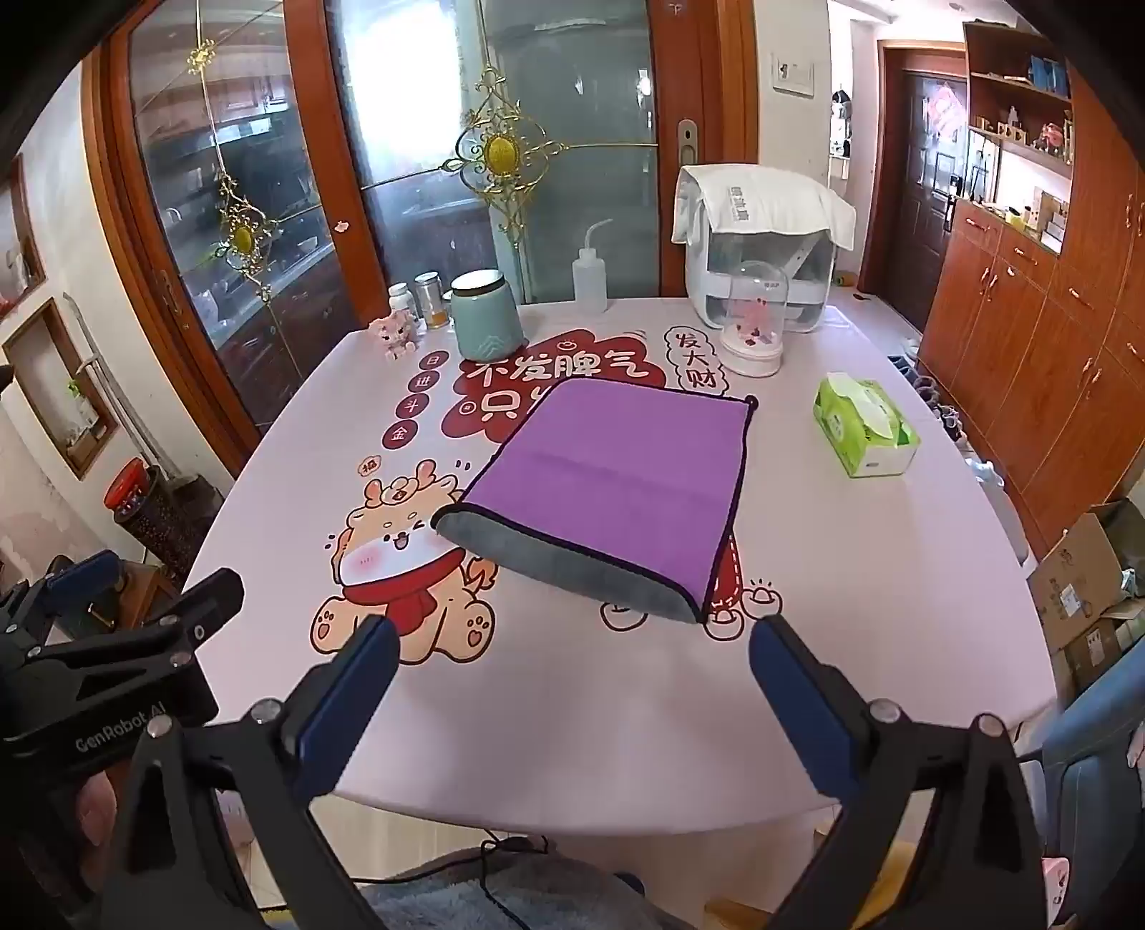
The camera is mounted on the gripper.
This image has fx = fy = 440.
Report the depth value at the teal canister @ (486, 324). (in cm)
Somewhere near 65.6 cm.

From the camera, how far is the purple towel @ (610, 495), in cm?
Depth: 48.6 cm.

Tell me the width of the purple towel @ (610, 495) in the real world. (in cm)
Around 29.5 cm, I'd say.

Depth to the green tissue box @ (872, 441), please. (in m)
Roughly 0.434 m from the viewpoint.

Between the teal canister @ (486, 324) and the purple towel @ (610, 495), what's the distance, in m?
It comes to 0.367 m.

